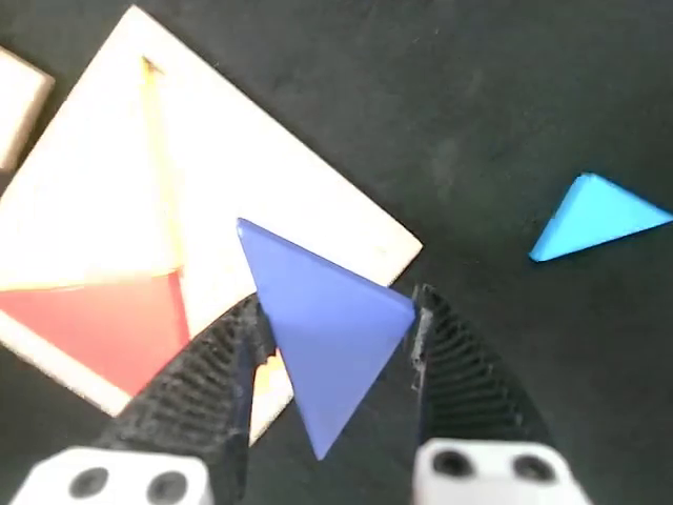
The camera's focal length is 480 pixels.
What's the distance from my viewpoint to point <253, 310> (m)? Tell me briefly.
Depth: 0.122 meters.

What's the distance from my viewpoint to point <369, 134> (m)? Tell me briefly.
Depth: 0.169 meters.

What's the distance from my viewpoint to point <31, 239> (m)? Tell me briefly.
Depth: 0.169 meters.

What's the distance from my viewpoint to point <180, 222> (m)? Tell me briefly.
Depth: 0.173 meters.

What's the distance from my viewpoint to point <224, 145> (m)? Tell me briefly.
Depth: 0.166 meters.

